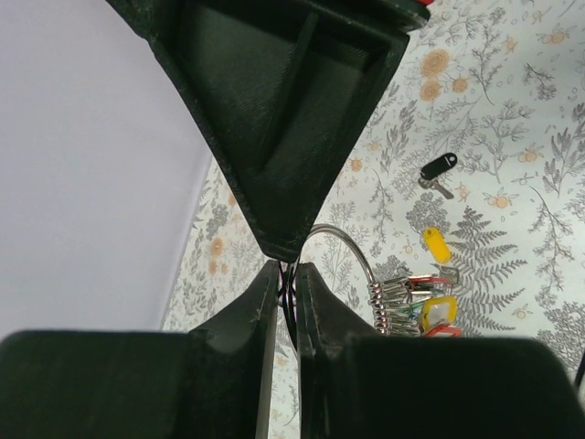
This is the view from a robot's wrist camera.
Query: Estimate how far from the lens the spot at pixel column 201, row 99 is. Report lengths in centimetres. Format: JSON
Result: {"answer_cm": 10.0}
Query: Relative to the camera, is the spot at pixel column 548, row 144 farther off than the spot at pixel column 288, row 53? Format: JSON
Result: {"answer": true}
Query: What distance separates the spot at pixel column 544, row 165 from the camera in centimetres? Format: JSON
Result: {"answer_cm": 38.3}
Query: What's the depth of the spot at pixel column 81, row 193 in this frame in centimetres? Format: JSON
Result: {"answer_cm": 66.1}
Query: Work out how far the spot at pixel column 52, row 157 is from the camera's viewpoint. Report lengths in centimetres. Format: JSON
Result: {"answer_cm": 61.4}
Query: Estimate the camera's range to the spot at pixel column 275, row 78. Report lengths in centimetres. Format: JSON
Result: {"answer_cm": 9.9}
